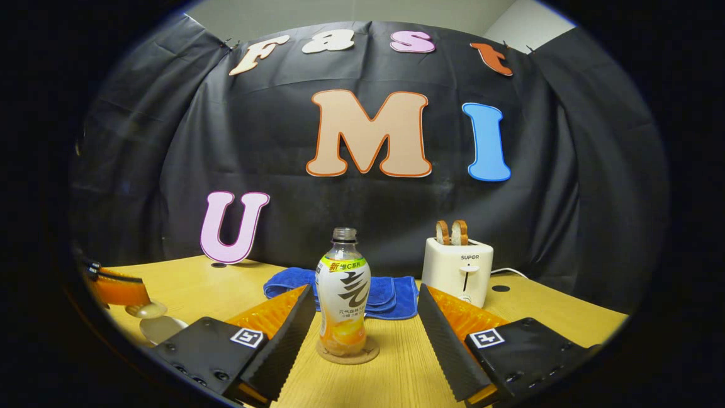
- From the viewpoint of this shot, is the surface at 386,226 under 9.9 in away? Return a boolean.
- False
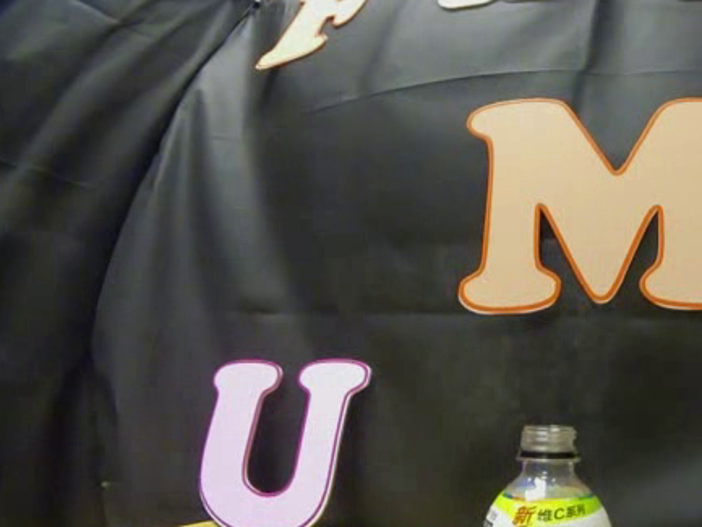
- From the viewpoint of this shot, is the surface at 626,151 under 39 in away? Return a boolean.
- True
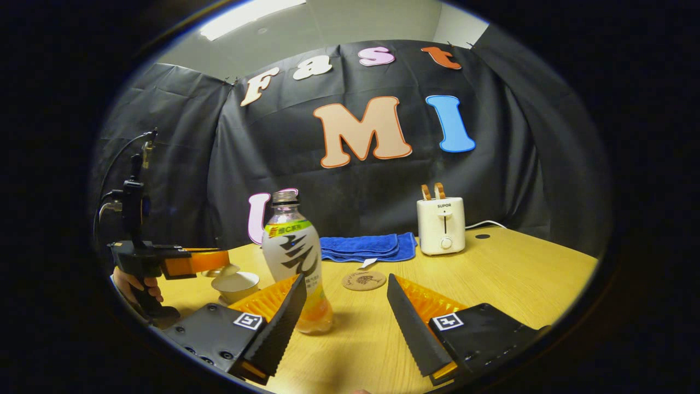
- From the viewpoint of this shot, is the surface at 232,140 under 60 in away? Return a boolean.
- True
